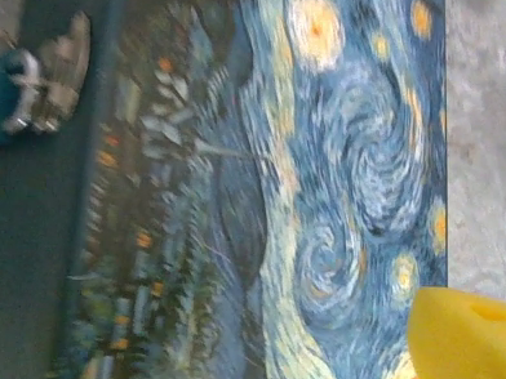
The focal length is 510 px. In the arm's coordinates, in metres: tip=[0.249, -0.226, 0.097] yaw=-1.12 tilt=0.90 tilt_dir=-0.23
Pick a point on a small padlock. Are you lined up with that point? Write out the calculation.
Small padlock: at (62, 67)
Spot straight below the gripper: (165, 307)
Error right in the image ≈ -0.017 m
Error up in the image ≈ 0.049 m
Image right, in the arm's axes = (cos(yaw), sin(yaw)) = (cos(-1.12), sin(-1.12)) = (0.436, -0.900)
Image up, in the arm's axes = (-sin(yaw), cos(yaw)) = (0.900, 0.436)
Move = error right * image right + error up * image up = -0.017 * (0.436, -0.900) + 0.049 * (0.900, 0.436) = (0.037, 0.037) m
Target = tip + move = (0.249, -0.226) + (0.037, 0.037) = (0.286, -0.189) m
Distance to move = sqrt(0.037^2 + 0.037^2) = 0.052 m
Lined up (within 0.02 m)? 0.052 >= 0.02, so no
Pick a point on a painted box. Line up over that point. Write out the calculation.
Painted box: at (284, 139)
Spot straight below the gripper: (165, 307)
Error right in the image ≈ 0.033 m
Error up in the image ≈ 0.036 m
Image right, in the arm's axes = (cos(yaw), sin(yaw)) = (cos(-1.12), sin(-1.12)) = (0.436, -0.900)
Image up, in the arm's axes = (-sin(yaw), cos(yaw)) = (0.900, 0.436)
Move = error right * image right + error up * image up = 0.033 * (0.436, -0.900) + 0.036 * (0.900, 0.436) = (0.047, -0.014) m
Target = tip + move = (0.249, -0.226) + (0.047, -0.014) = (0.296, -0.240) m
Distance to move = sqrt(0.047^2 + (-0.014)^2) = 0.049 m
Lined up already (within 0.02 m)? 0.049 >= 0.02, so no
